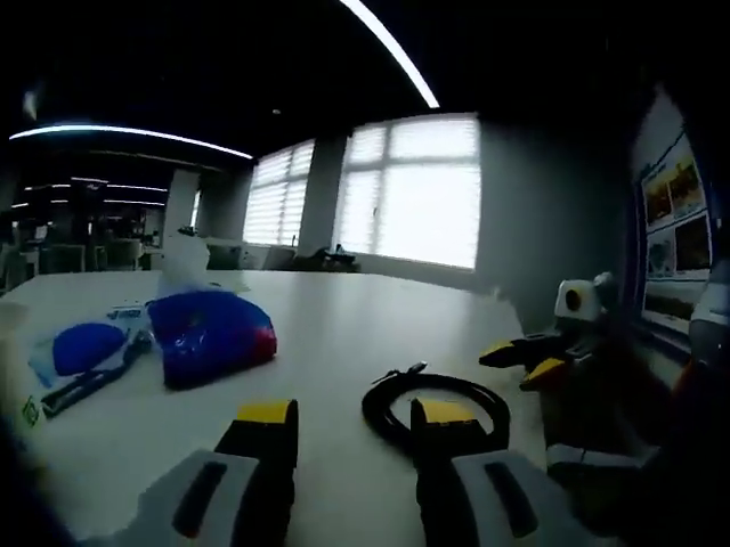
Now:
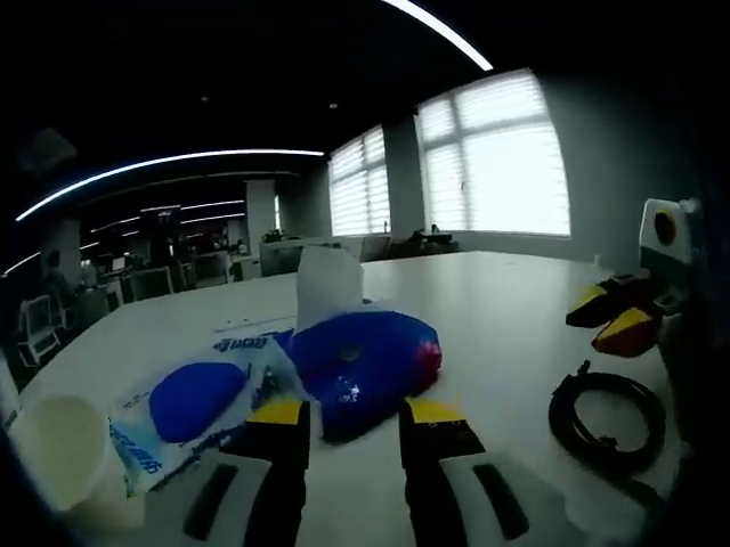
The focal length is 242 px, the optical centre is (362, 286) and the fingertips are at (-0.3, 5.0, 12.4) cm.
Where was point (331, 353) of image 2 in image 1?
[179, 319]
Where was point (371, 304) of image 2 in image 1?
[218, 287]
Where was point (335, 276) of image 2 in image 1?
[191, 257]
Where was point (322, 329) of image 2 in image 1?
[176, 299]
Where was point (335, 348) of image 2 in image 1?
[184, 315]
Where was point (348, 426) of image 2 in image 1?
[180, 375]
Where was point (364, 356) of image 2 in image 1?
[203, 324]
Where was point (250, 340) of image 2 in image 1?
[133, 311]
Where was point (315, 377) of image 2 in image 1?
[164, 335]
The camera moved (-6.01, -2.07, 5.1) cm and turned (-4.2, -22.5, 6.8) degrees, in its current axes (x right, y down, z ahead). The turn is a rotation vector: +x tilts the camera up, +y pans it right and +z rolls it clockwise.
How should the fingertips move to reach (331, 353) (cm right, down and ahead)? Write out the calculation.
Same point in image 1: (179, 319)
Lens distortion: too large to triangulate
Depth ≈ 17.8 cm
Right of the camera ≈ -2.4 cm
Down from the camera ≈ 5.1 cm
From the fingertips = (right, down, depth) − fingertips = (-2.4, 5.1, 17.8) − (-0.3, 5.0, 12.4) = (-2.1, 0.1, 5.4) cm
Between the fingers? no
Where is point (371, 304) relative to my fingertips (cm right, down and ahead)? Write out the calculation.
Same point in image 1: (218, 287)
Lens distortion: too large to triangulate
Depth ≈ 19.7 cm
Right of the camera = (x − centre x) × depth ÷ focal length = (371 − 362) × 19.7 ÷ 242 = 0.7 cm
Down from the camera = (y − centre y) × depth ÷ focal length = (304 − 286) × 19.7 ÷ 242 = 1.5 cm
From the fingertips = (right, down, depth) − fingertips = (0.7, 1.5, 19.7) − (-0.3, 5.0, 12.4) = (1.0, -3.5, 7.3) cm
Between the fingers? no
